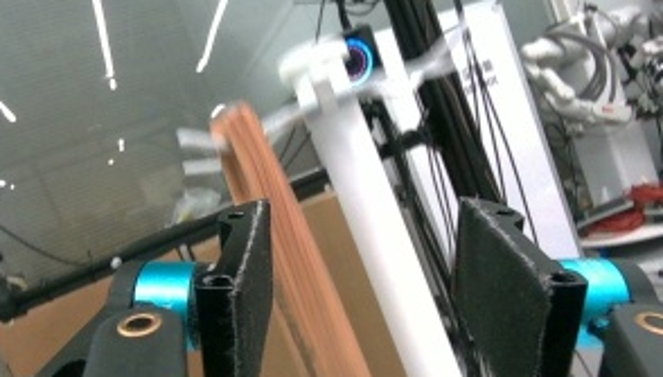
| depth of the spot at pixel [443, 145] | 127 cm |
| spatial distance the spot at pixel [12, 95] to the spot at pixel [16, 91] | 3 cm |
| farther object (the spot at pixel [616, 50] | the spot at pixel [467, 136]) | The spot at pixel [616, 50] |
| the spot at pixel [158, 183] observed depth | 247 cm |
| true distance the spot at pixel [467, 136] to the spot at pixel [443, 145] | 7 cm |
| nearer the camera, the spot at pixel [16, 91] or the spot at pixel [616, 1] | The spot at pixel [16, 91] |
| depth reading for the spot at pixel [12, 95] | 222 cm |
